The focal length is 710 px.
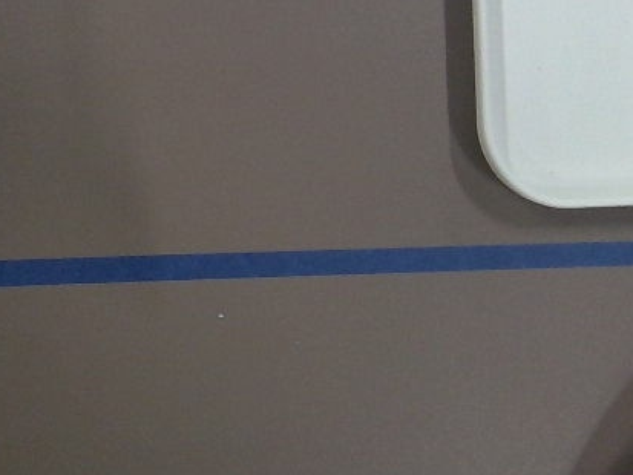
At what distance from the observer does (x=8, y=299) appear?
0.26 meters

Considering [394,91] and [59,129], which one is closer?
[59,129]

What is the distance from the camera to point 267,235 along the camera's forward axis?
27.7 centimetres

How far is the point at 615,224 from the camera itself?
11.90 inches

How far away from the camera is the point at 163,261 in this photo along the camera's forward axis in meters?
0.27

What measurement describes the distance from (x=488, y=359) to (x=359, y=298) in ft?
0.19

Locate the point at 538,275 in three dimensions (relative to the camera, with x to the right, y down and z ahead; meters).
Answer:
(0.089, 0.015, 0.297)

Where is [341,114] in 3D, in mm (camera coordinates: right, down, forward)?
(10, -49, 281)

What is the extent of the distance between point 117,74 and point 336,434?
0.16 meters

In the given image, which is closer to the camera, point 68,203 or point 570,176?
point 68,203

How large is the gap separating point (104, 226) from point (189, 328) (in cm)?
5.1

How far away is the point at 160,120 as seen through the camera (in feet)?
0.88

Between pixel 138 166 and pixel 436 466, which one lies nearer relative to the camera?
pixel 138 166

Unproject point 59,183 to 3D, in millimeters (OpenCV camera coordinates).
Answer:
(-97, -21, 263)

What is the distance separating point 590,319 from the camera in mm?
301

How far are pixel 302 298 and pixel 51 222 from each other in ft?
0.33

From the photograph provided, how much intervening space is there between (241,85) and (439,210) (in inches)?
3.65

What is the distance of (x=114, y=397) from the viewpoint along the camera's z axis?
0.27 m

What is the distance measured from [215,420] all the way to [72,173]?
0.358 feet

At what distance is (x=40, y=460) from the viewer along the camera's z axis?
262mm

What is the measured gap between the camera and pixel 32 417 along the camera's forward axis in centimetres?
26.2
